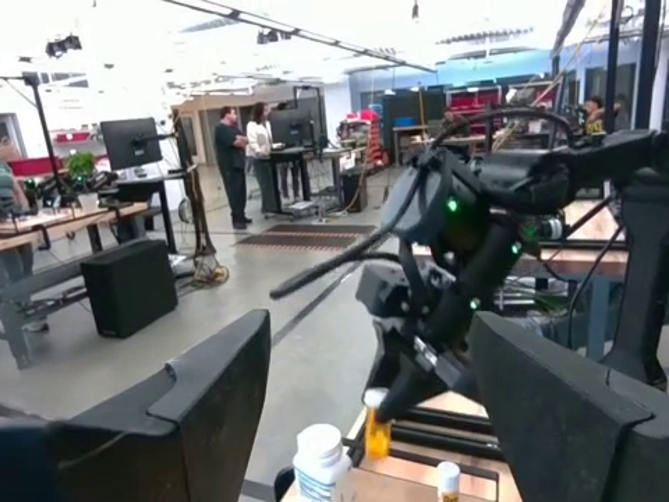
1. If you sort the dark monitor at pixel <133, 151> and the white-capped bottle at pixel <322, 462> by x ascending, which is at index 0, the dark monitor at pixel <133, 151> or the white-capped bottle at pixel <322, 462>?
the dark monitor
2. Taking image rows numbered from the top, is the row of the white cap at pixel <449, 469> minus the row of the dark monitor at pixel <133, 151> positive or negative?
positive
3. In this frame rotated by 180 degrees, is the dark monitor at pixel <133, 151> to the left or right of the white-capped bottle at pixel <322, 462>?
right
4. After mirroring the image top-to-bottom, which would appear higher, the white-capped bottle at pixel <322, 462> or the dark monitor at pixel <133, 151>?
the white-capped bottle
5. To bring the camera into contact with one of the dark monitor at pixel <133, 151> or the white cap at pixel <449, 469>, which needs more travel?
the dark monitor
